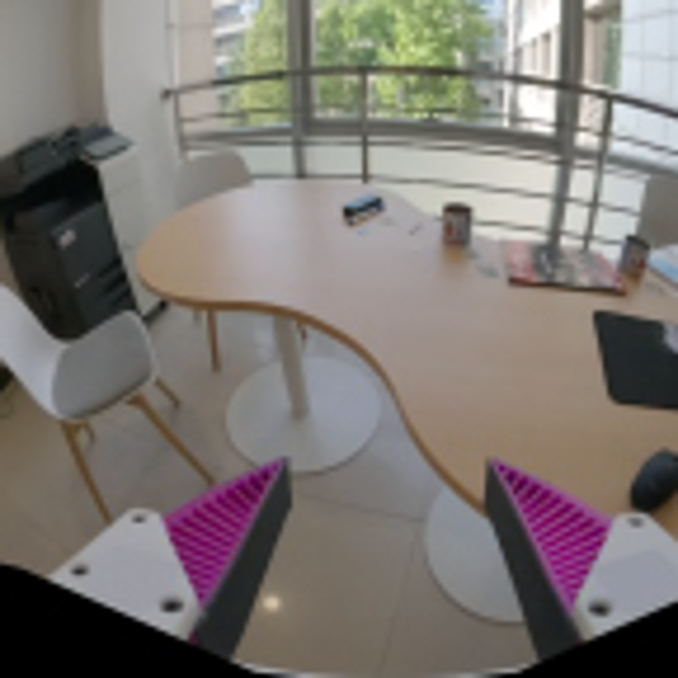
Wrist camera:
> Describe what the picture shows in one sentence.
A gripper with magenta ribbed fingers faces a curved wooden table holding a mouse, a dark mat, cup-like containers and a magazine-like item, with pale chairs, a black printer and a large railed window around it.
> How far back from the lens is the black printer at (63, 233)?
about 1.41 m
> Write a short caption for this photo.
Curved wooden table by an office window
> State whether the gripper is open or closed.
The gripper is open, with a wide gap between its two fingers.
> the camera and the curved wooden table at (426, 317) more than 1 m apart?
nope
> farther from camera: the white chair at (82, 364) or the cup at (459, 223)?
the white chair
